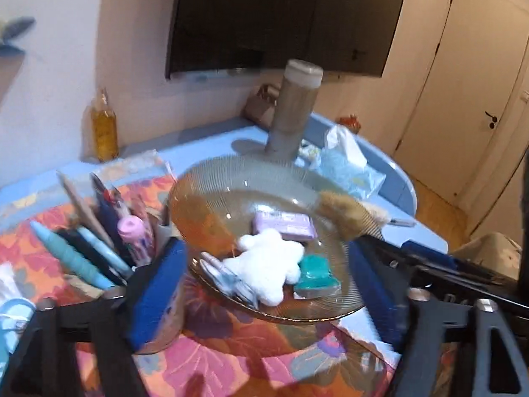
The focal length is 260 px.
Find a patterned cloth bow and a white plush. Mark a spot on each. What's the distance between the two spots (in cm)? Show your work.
Patterned cloth bow: pixel (224, 274), depth ≈ 21.0 cm
White plush: pixel (267, 266), depth ≈ 26.3 cm
Difference across the image ≈ 3.9 cm
Depth difference = 26.3 - 21.0 = 5.3 cm
Straight-line distance = sqrt(difference across the image^2 + depth difference^2) = sqrt(3.9^2 + 5.3^2) = 6.6 cm
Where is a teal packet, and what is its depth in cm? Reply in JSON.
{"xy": [315, 272], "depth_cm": 28.4}
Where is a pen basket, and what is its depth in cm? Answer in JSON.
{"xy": [114, 236], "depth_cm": 15.9}
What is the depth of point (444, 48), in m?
1.821
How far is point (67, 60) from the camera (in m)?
0.290
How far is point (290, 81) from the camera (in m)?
0.446
